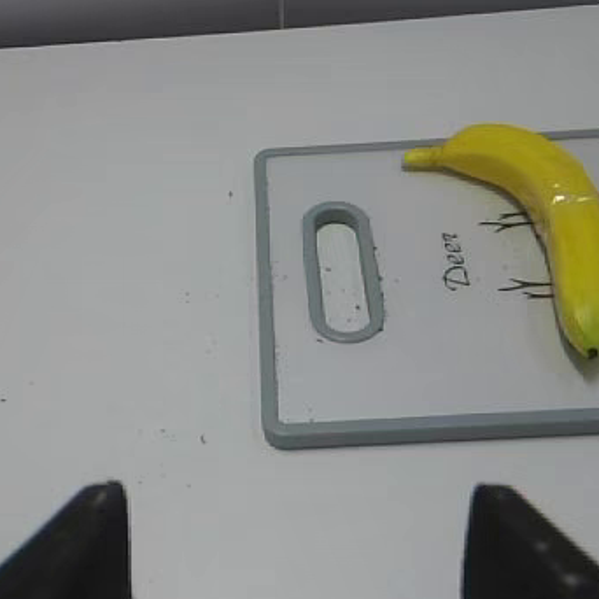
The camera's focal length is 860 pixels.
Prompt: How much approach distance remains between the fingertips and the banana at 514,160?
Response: 39.4 centimeters

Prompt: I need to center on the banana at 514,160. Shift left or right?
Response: Right

